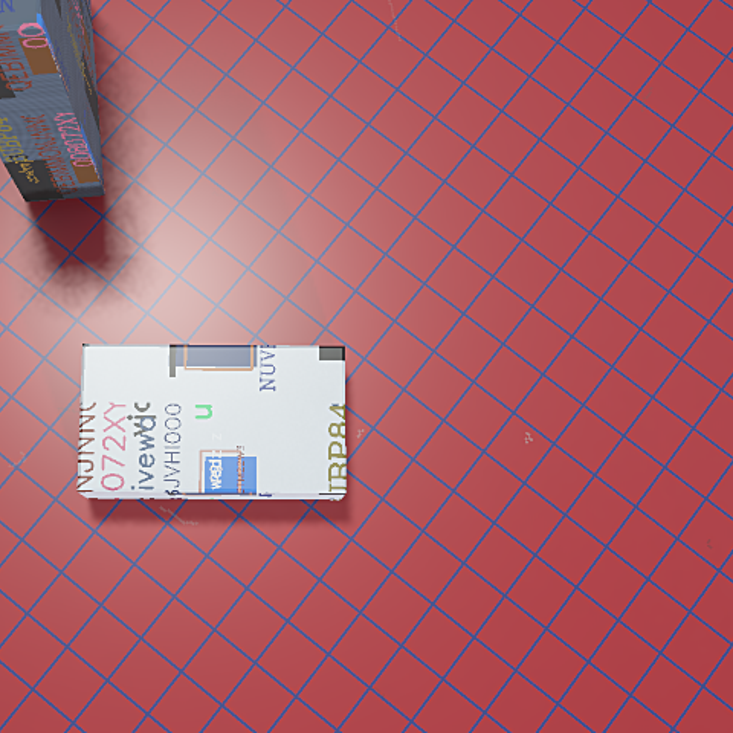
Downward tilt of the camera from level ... 78°
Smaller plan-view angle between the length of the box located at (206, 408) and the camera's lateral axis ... 1°
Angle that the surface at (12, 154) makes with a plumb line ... 0°
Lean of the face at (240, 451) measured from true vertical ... 90°
